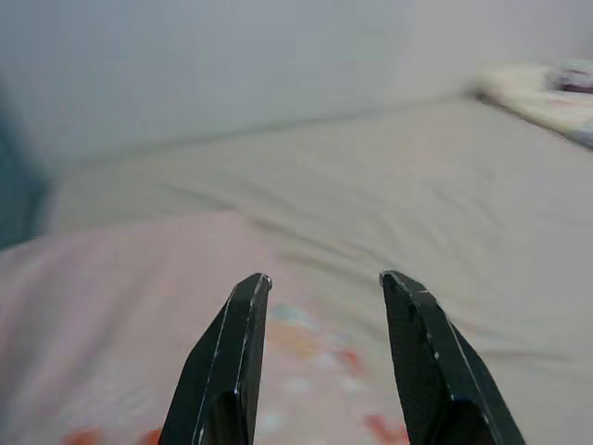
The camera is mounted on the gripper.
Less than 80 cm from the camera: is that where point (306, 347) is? Yes
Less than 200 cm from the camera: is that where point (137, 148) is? Yes
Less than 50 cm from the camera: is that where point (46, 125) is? No
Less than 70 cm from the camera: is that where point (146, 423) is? Yes
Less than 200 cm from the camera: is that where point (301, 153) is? Yes
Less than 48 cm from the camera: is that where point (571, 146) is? No
